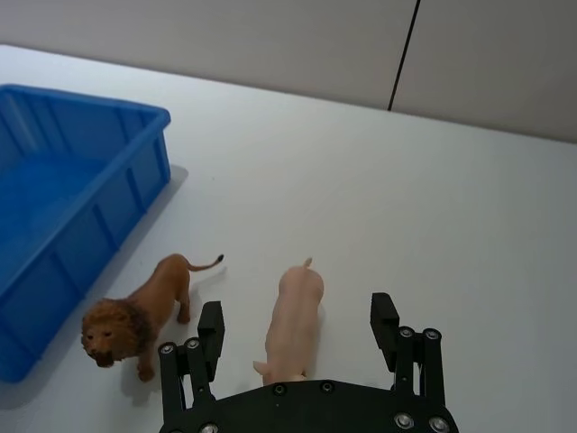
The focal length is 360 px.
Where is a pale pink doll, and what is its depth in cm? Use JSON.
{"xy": [297, 319], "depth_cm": 21.1}
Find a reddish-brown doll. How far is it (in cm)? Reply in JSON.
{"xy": [136, 316], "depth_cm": 18.7}
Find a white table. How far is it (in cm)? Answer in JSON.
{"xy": [469, 207], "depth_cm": 35.8}
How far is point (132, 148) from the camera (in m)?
0.279
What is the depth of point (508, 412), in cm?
21.9
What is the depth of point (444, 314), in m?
0.268
